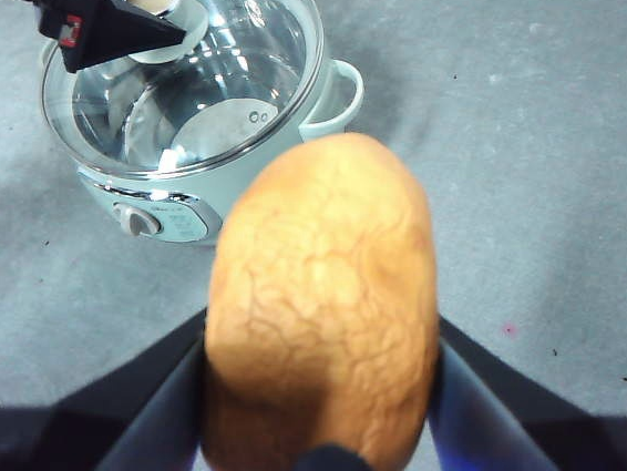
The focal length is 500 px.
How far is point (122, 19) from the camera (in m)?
0.34
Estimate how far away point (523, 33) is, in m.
0.55
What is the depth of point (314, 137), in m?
0.40
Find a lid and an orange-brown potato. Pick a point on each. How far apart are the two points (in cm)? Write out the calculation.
Lid: pixel (188, 105), depth ≈ 52.3 cm
Orange-brown potato: pixel (321, 330), depth ≈ 8.7 cm
Gap across the image ≈ 19.9 cm
Depth gap = 52.3 - 8.7 = 43.6 cm
Straight-line distance = sqrt(gap across the image^2 + depth gap^2) = sqrt(19.9^2 + 43.6^2) = 47.9 cm
